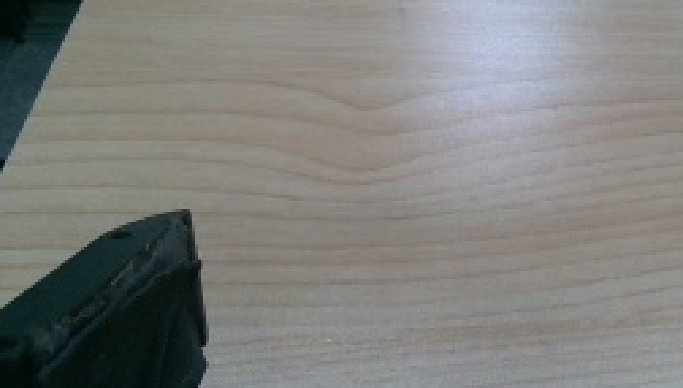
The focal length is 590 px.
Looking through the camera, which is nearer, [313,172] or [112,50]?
[313,172]

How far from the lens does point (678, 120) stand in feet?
0.511

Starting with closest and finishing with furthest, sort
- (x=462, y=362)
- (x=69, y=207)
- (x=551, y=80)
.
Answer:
(x=462, y=362), (x=69, y=207), (x=551, y=80)

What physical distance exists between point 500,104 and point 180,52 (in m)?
0.087

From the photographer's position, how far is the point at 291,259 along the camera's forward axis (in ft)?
0.409

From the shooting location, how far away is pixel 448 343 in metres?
0.114

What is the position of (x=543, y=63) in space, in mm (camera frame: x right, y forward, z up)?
(60, 169, 39)

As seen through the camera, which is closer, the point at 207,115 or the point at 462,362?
the point at 462,362

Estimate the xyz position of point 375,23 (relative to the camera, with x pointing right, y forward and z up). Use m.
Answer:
(0.011, 0.178, 0.051)

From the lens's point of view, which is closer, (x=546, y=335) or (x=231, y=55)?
(x=546, y=335)

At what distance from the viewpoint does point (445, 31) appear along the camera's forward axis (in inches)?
6.94

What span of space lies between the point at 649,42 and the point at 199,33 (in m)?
0.138

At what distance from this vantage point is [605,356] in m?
0.112

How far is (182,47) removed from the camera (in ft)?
0.553

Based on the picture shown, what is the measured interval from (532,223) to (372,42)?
0.073m

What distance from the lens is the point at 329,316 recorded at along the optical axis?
117 millimetres

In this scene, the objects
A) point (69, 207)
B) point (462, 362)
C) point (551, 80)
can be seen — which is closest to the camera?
point (462, 362)

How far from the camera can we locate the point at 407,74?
0.533ft

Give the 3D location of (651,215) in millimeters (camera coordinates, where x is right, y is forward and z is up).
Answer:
(75, 134, -5)

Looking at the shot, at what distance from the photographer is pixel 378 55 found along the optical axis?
168mm

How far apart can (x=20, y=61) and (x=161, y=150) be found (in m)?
0.776

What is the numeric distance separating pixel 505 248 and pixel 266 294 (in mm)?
52

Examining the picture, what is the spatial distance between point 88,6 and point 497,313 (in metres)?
0.142
